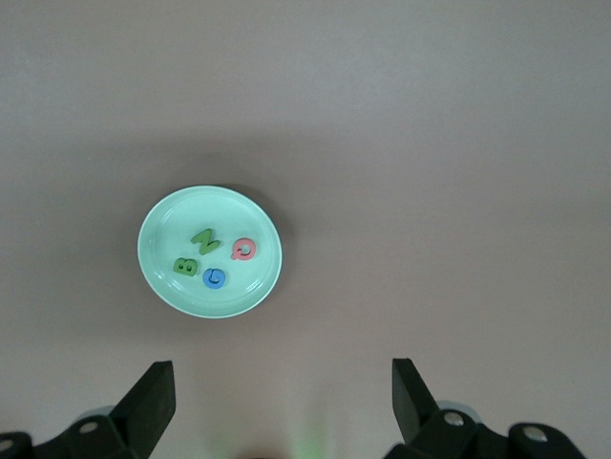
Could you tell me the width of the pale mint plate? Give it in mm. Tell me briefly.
About 197 mm across.
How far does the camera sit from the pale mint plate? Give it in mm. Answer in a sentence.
The depth is 529 mm.
